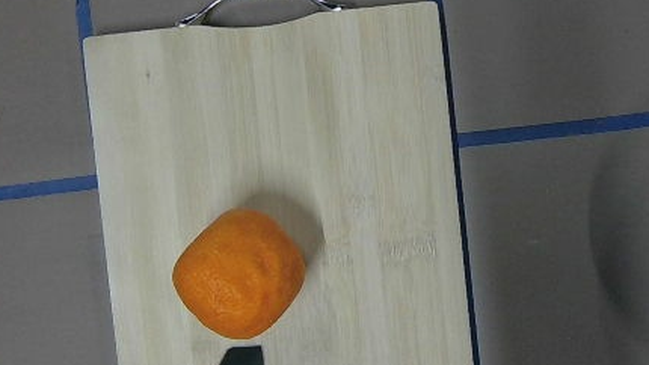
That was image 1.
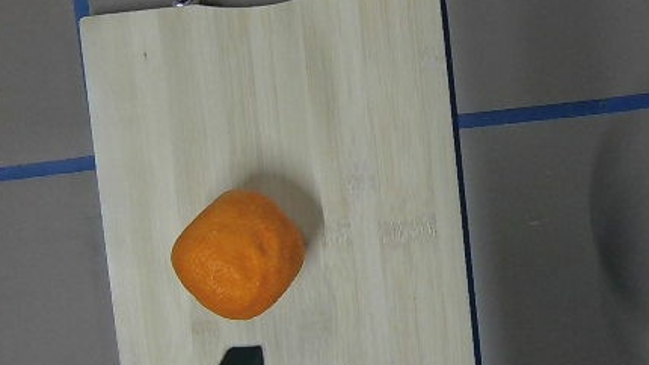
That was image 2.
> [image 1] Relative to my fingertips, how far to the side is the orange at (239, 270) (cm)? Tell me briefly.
Maybe 11.8 centimetres to the left.
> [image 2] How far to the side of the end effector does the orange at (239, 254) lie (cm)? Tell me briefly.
About 11.7 centimetres to the left.
